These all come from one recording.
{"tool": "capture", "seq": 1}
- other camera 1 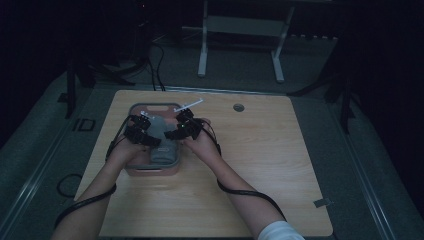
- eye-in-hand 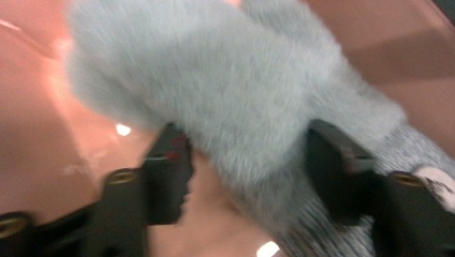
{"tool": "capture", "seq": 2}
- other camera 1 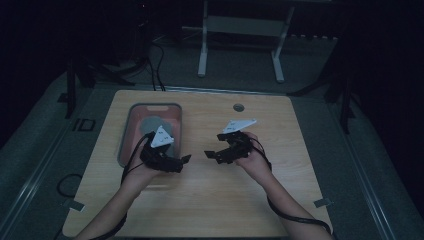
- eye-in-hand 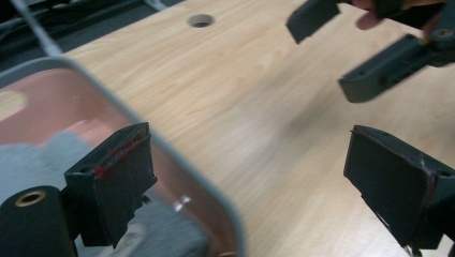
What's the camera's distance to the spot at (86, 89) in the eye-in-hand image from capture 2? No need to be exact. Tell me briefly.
It's about 25 cm away.

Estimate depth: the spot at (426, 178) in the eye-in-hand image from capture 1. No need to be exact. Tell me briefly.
About 8 cm from the camera.

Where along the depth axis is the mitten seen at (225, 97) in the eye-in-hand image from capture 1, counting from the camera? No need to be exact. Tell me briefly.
8 cm or so.

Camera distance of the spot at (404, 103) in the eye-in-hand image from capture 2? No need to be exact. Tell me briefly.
Somewhere near 30 cm.

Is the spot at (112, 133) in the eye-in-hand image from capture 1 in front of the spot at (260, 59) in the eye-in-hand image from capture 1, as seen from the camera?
Nope

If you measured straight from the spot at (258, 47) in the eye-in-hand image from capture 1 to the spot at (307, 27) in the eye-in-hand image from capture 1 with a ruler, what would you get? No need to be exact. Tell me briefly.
I get 3 cm.

